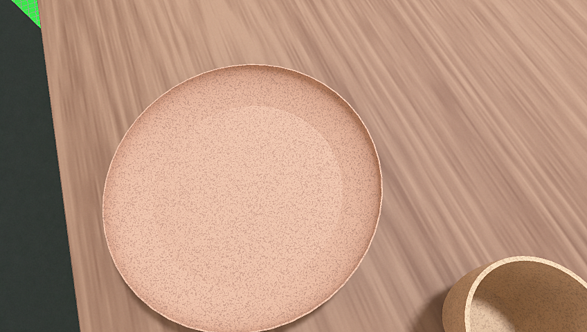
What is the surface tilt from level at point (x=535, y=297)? 77°
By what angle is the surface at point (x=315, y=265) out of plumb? 62°
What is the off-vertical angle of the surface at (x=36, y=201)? 0°
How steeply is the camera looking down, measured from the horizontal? 68°
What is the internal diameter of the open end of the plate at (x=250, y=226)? 22 cm
